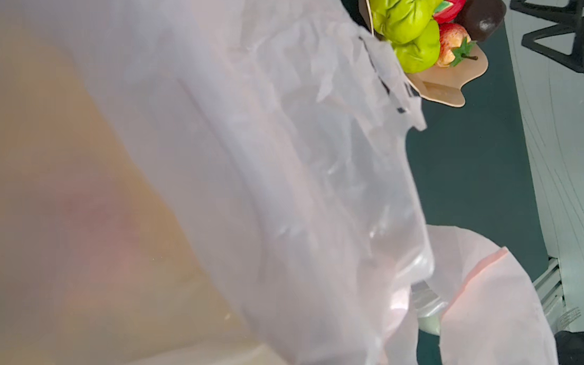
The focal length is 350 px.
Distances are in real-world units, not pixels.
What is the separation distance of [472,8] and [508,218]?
0.34 meters

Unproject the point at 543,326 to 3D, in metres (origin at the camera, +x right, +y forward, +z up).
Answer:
(0.117, 0.159, -0.063)

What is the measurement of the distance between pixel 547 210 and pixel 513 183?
0.14 m

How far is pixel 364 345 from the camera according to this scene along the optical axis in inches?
3.40

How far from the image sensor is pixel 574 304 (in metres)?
0.66

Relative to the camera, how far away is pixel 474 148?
0.52 m

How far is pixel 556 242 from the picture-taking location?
656mm

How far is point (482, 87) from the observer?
550 millimetres

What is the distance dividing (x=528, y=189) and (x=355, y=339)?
0.69m

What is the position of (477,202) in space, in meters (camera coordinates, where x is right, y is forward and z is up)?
(0.284, 0.516, -0.029)

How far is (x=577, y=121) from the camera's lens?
0.59 m

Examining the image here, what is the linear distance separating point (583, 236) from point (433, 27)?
0.55 m

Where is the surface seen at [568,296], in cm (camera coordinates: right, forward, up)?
(54.6, 66.0, -21.0)

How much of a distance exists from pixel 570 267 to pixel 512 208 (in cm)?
20.2

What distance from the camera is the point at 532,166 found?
656 millimetres

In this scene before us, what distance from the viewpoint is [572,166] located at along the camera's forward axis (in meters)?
0.61

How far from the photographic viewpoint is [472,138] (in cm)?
52.0
